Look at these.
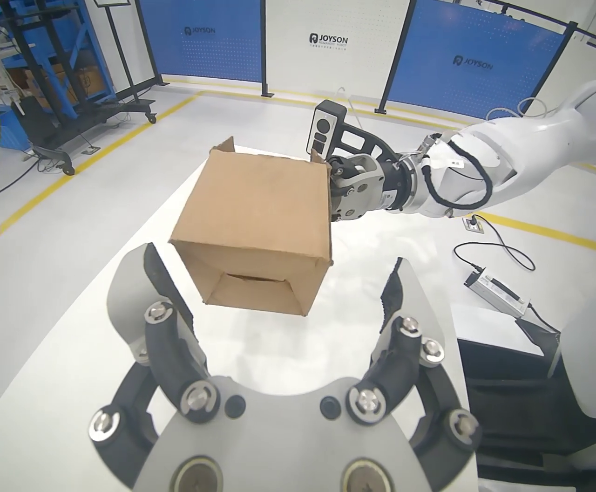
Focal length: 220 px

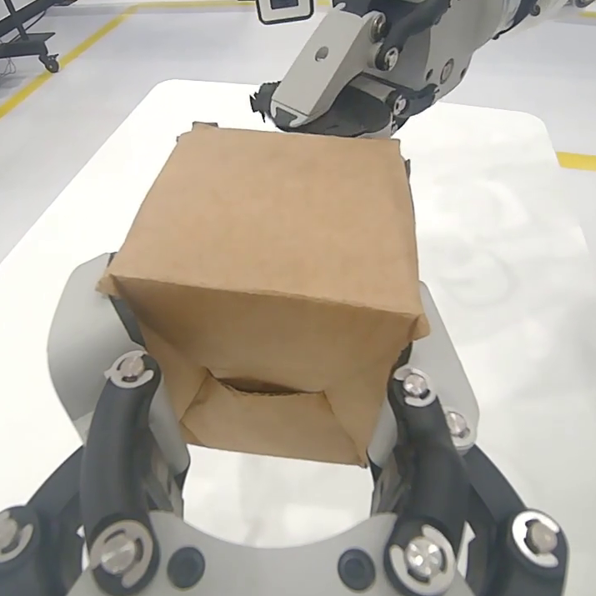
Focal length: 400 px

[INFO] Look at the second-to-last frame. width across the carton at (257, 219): 3.1 in
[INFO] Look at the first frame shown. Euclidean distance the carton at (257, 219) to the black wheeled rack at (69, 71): 111.8 in
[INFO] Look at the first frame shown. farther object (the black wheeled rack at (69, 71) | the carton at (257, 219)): the black wheeled rack
